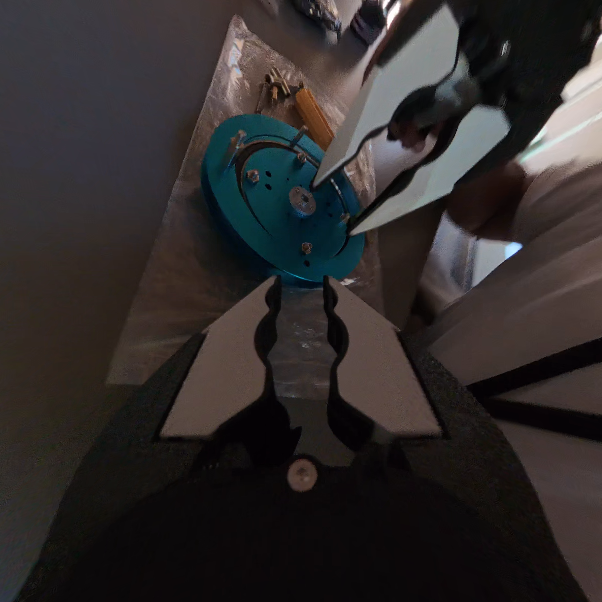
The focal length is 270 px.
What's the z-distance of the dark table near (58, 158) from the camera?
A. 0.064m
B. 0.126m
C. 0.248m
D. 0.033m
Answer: B
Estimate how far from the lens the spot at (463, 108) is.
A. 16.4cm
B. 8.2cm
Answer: A
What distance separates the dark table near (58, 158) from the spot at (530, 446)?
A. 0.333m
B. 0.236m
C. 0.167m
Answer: A
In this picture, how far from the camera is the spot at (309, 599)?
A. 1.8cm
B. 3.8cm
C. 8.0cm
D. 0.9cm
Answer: B
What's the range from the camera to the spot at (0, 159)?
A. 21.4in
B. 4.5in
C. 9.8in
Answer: B
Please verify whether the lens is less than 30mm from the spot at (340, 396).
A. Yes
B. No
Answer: B
